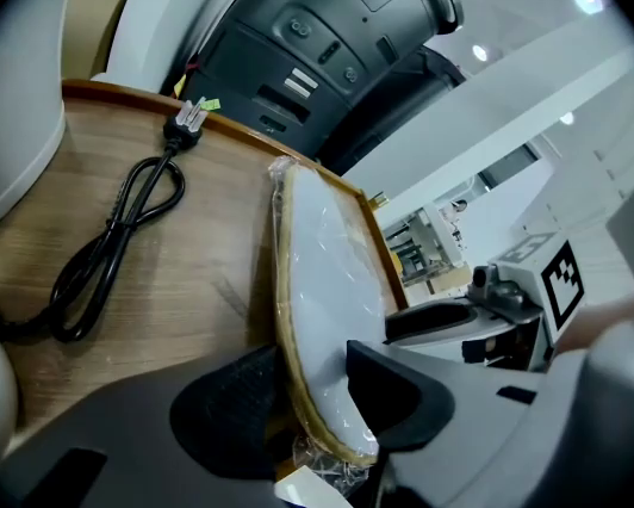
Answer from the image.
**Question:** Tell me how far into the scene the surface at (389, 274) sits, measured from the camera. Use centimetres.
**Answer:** ~28.0 centimetres

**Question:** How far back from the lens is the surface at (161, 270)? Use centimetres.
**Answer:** ~8.6 centimetres

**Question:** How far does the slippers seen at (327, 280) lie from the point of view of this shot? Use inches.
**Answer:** ~4.9 inches

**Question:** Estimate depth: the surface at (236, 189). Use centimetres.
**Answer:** ~14.8 centimetres

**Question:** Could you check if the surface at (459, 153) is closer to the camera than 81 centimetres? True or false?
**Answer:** true

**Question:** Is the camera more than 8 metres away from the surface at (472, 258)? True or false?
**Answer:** false

